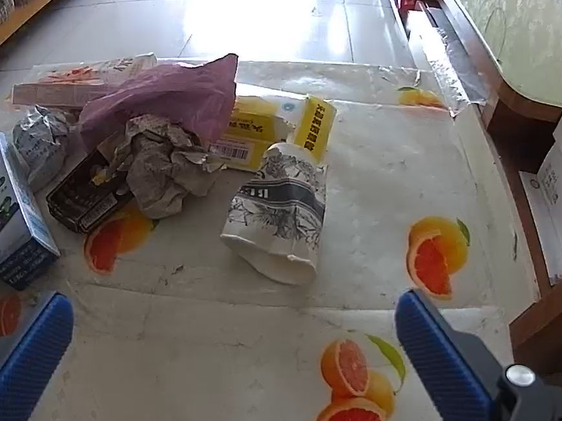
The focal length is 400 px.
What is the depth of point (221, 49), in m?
1.33
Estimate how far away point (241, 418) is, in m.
0.20
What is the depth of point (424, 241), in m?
0.27
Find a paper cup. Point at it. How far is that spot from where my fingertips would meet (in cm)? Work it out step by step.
Where the fingertips would meet: at (238, 290), depth: about 12.9 cm
Paper cup: at (283, 209), depth: about 26.7 cm
Ahead = object depth - fingertip depth = 26.7 - 12.9 = 13.8 cm
Right of the fingertips: about 3.2 cm
Down from the fingertips: about -1.7 cm
Straight-line distance = sqrt(ahead^2 + right^2 + down^2) = sqrt(13.8^2 + 3.2^2 + (-1.7)^2) = 14.3 cm
